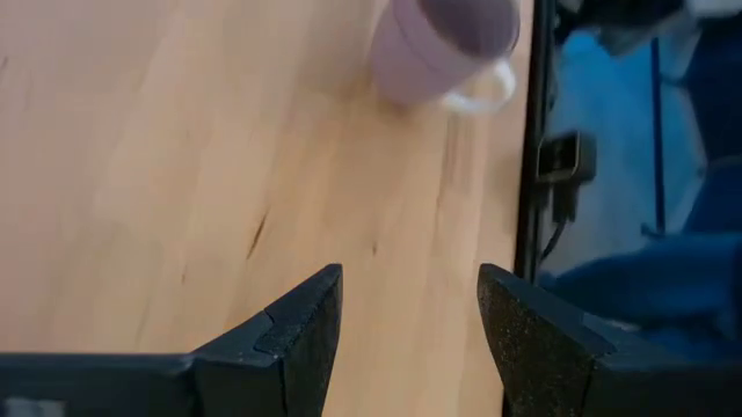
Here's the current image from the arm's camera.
Which ways, and how much each, should the gripper shift so its fingertips land on the red-lined mug? (Unit: mm) Answer in JSON. Positive means right and down and forward.
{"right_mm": 31, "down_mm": -78, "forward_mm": 156}
Identify whether the end effector should move up or down in the wrist image to point at the handle. Answer in JSON.
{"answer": "up"}
Which way should the end effector shift to line up with the handle, left or right? Answer in JSON.
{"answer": "right"}
